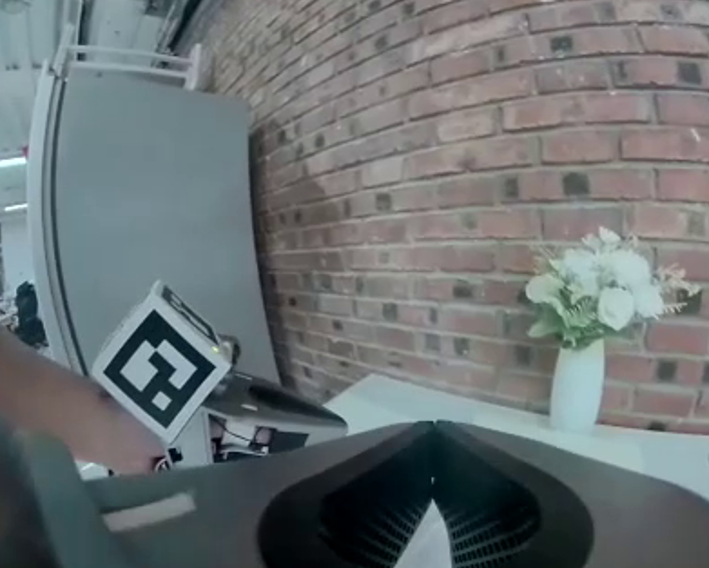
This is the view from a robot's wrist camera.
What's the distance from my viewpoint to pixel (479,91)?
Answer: 37.9 centimetres.
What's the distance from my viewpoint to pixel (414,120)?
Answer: 47.5 centimetres.
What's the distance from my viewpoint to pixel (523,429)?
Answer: 31.4 centimetres.
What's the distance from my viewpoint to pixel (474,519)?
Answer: 6.4 centimetres.
